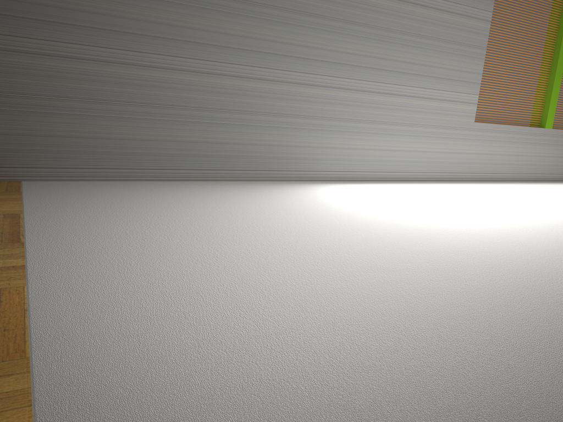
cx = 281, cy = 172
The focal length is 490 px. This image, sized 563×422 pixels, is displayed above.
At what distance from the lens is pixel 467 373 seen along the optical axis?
1.48m

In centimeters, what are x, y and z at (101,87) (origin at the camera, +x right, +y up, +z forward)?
(-128, 60, 347)

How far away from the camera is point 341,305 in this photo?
188 cm

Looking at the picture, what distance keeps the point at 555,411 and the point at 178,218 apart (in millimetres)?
2053

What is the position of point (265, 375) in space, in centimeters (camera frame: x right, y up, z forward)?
(-4, -57, 137)

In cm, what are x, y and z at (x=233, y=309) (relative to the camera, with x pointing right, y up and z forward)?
(-17, -49, 175)

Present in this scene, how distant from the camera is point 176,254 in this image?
224 centimetres

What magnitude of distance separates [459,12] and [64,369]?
15.9 feet

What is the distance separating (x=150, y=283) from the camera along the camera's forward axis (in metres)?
1.90

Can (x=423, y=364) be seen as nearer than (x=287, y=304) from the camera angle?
Yes

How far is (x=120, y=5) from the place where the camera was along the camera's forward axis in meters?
3.42

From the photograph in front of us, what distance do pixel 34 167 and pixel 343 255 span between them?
7.41 ft

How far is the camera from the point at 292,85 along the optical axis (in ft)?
13.7

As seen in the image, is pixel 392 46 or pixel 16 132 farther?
pixel 392 46

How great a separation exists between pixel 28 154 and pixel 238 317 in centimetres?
236

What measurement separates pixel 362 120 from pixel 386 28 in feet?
2.91

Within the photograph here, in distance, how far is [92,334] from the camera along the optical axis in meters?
1.48

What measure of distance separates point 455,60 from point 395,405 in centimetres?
440

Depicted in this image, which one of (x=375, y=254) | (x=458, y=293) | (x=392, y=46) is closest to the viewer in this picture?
(x=458, y=293)

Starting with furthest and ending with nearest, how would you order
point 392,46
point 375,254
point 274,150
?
point 392,46 > point 274,150 > point 375,254

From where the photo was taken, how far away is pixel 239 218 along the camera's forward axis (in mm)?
2955

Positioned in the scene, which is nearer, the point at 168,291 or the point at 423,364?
the point at 423,364

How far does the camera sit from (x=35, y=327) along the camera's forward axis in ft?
4.89
